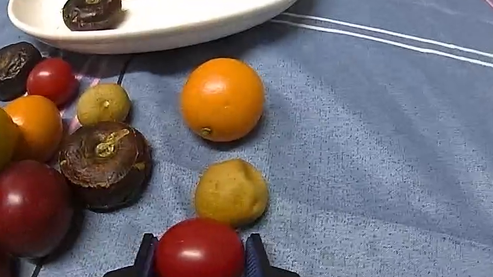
Question: width of the small orange fruit at [223, 94] less than 1.8 centimeters?
Answer: no

Question: What horizontal direction, left or right, takes the dark wrinkled fruit at [105, 160] to the small orange fruit at [223, 94] in this picture?
Answer: right

Question: Which way must the dark wrinkled fruit at [105, 160] move to reach the red tomato at [199, 254], left or right?
Answer: right

Question: Going by the photo, to move the white plate at [193, 0] to where the dark wrinkled fruit at [105, 160] is, would you go right or left?
Answer: left

Question: The white plate at [193, 0] doesn't move, so does the small orange fruit at [223, 94] have to travel farther from the camera or closer to the camera to get to it?
Answer: farther

